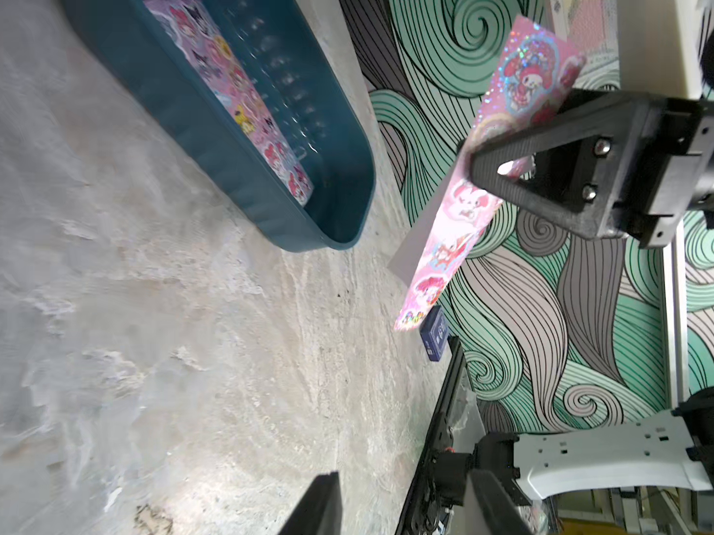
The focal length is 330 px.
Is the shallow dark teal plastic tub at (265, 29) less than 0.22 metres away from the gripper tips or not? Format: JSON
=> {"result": false}
